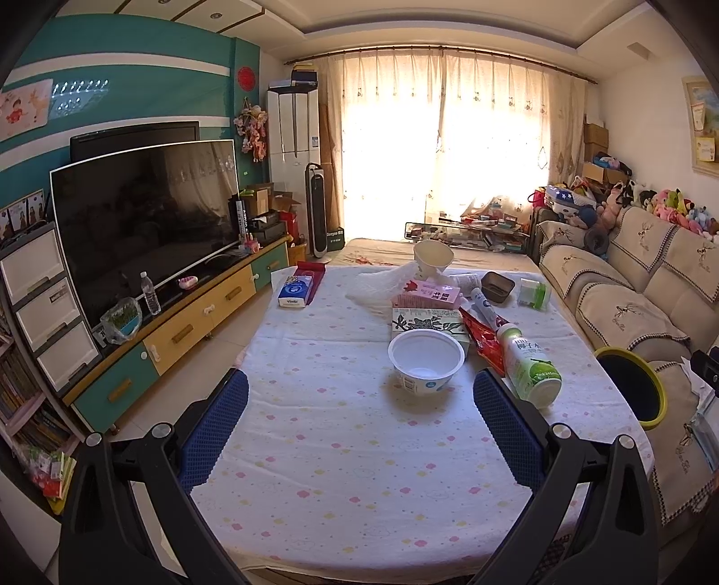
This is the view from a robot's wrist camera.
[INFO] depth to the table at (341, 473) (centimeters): 24
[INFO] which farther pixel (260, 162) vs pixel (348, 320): pixel (260, 162)
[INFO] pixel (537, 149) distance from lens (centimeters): 215
